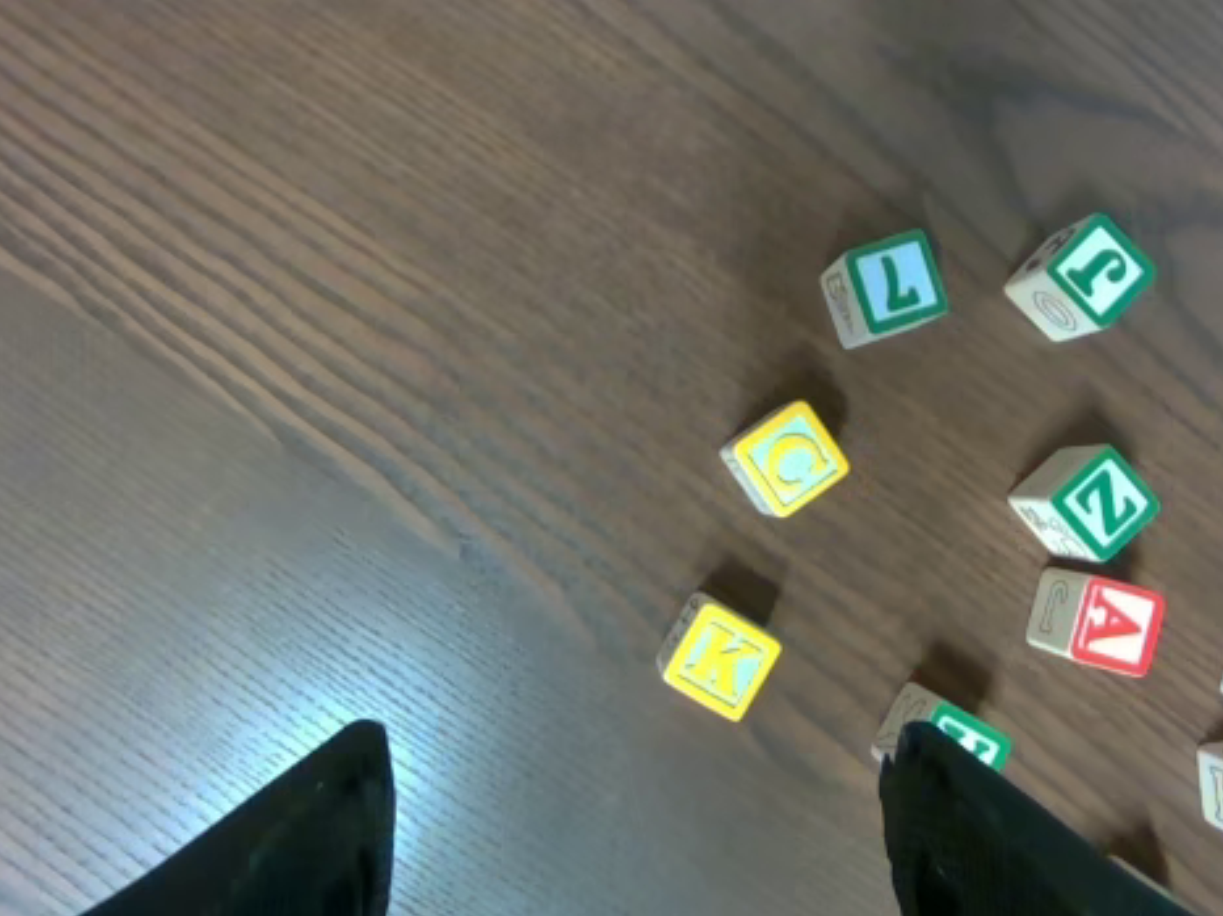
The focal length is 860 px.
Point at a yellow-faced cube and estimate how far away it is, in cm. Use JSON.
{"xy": [788, 460], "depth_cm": 28.3}
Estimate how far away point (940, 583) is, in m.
0.316
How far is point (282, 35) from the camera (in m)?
0.305
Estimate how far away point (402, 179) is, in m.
0.307
